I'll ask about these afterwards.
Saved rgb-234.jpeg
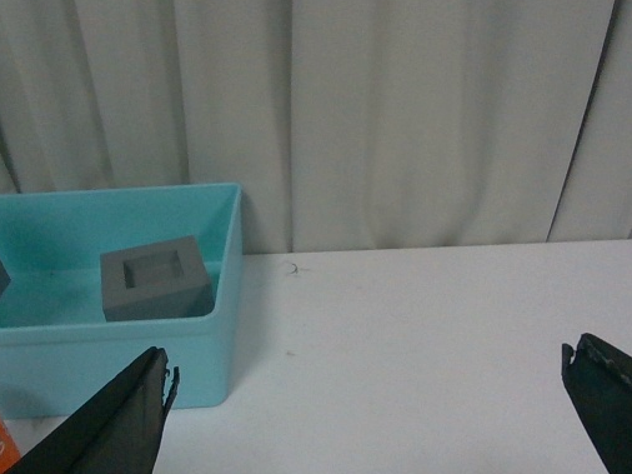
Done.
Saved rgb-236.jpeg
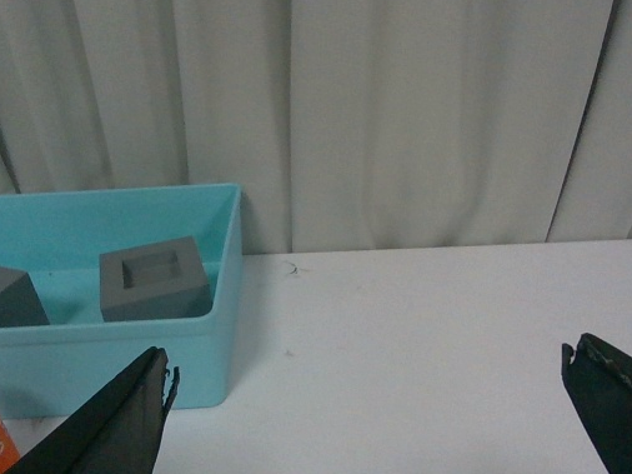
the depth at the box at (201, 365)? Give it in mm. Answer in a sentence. The box at (201, 365) sits about 385 millimetres away.
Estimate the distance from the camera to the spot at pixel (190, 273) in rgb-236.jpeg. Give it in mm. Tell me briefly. About 437 millimetres from the camera.
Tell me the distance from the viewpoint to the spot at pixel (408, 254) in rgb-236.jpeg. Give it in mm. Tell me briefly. 610 millimetres or so.
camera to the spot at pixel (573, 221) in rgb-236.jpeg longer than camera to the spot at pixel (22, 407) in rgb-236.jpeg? Yes.
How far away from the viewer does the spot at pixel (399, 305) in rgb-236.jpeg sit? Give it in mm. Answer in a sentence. I'd estimate 527 millimetres.
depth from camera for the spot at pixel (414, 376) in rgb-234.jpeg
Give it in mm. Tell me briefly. Estimated at 444 millimetres.
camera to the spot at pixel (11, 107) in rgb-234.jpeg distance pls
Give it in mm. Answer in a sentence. That's 515 millimetres.
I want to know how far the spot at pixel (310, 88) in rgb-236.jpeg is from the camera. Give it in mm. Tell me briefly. 494 millimetres or so.
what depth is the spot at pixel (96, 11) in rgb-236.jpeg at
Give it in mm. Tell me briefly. 448 millimetres from the camera.
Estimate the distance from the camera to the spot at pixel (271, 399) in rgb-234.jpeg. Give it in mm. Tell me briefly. 423 millimetres, roughly.
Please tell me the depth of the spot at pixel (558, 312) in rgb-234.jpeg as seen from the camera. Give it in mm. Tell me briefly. Looks like 515 millimetres.
